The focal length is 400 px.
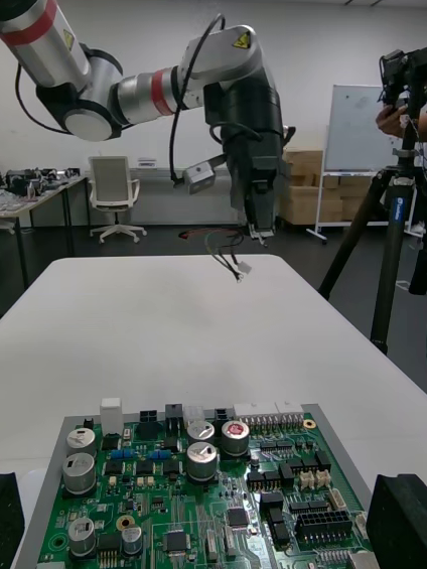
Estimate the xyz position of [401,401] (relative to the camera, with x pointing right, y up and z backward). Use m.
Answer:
(0.269, -0.168, -0.569)

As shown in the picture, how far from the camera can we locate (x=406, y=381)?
61.9 centimetres

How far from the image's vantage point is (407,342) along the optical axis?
249.9cm

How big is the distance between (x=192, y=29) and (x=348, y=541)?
549.4 cm

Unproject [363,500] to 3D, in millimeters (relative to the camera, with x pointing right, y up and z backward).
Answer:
(84, -121, -221)

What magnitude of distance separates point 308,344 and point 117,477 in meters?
0.549

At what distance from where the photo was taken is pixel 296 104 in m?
5.061

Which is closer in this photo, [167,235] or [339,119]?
[339,119]

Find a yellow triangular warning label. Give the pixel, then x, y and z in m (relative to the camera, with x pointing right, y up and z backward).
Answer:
(241, 41), at (0.035, 0.310, -0.511)

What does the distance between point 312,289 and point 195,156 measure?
441.3 cm

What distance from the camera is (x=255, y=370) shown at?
25.24 inches

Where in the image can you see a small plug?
[244, 267]

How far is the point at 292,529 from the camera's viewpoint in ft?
0.664

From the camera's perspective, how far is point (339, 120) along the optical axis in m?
4.431

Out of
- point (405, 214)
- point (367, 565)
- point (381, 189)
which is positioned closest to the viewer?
point (367, 565)

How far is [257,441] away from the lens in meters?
0.263

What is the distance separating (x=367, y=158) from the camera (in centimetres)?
459.8

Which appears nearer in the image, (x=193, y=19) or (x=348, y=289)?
(x=348, y=289)

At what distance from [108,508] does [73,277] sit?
922 mm
